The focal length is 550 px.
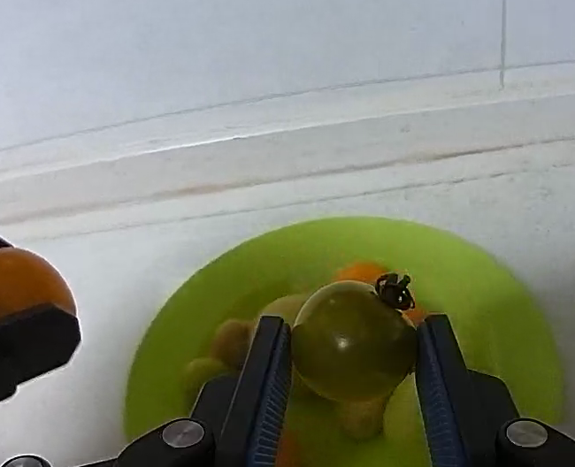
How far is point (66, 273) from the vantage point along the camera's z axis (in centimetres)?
38.5

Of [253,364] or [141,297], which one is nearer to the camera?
[253,364]

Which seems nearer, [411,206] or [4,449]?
[4,449]

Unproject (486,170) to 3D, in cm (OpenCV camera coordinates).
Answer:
(14.6, -4.6, 38.1)

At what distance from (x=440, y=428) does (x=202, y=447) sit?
0.136 ft

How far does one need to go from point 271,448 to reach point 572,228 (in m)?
0.301

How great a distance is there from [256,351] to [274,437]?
0.019 metres

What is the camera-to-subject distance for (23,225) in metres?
0.436

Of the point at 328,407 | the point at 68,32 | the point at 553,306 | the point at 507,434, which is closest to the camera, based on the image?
the point at 507,434

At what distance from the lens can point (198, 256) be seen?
1.225ft

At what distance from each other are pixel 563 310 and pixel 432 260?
0.083 m

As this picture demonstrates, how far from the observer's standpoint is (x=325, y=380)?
0.119 metres

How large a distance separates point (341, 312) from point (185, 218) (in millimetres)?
303

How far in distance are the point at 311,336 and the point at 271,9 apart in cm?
27.9

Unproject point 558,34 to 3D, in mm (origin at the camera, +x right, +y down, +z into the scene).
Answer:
(197, -145, 344)

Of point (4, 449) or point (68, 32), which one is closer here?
point (4, 449)

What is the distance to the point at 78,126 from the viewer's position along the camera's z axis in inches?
15.78

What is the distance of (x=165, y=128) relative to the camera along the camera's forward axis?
40.2 cm

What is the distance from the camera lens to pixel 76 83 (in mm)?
375

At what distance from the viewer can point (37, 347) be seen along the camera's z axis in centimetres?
12.7

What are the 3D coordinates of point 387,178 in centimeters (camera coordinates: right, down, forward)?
(7.4, -4.1, 39.7)

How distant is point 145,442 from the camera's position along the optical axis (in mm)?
82

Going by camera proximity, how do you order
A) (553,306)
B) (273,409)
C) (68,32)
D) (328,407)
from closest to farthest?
(273,409)
(328,407)
(553,306)
(68,32)
